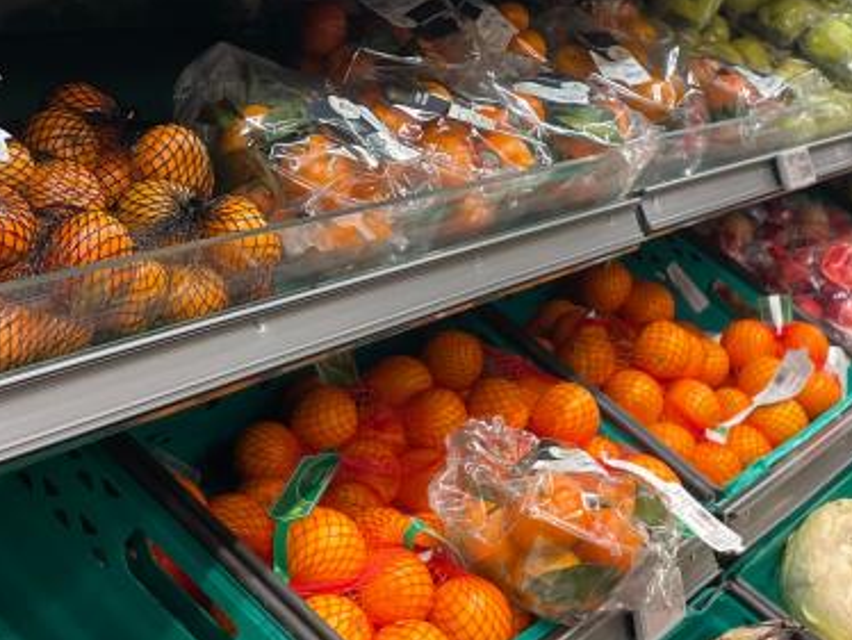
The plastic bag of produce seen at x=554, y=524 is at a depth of 1.23m.
